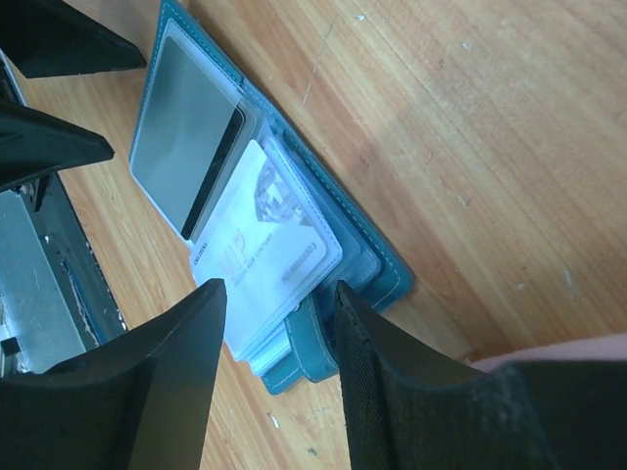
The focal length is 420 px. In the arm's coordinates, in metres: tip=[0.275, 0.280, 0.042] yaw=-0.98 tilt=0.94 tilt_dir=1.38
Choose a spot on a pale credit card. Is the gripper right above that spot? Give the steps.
Pale credit card: pixel (261, 249)
Going straight down, the gripper lands at: (294, 280)
Offset right in the picture ≈ -0.019 m
Offset up in the picture ≈ 0.008 m
Picture right, in the arm's axes = (cos(yaw), sin(yaw)) = (cos(-0.98), sin(-0.98)) = (0.557, -0.830)
Picture up, in the arm's axes = (-sin(yaw), cos(yaw)) = (0.830, 0.557)
Move = offset right * picture right + offset up * picture up = -0.019 * (0.557, -0.830) + 0.008 * (0.830, 0.557) = (-0.004, 0.020) m
New position = tip + move = (0.275, 0.280) + (-0.004, 0.020) = (0.271, 0.300) m
Length of the move = sqrt((-0.004)^2 + 0.020^2) = 0.02040 m
Lined up (within 0.02 m)? 0.02040 >= 0.02, so no
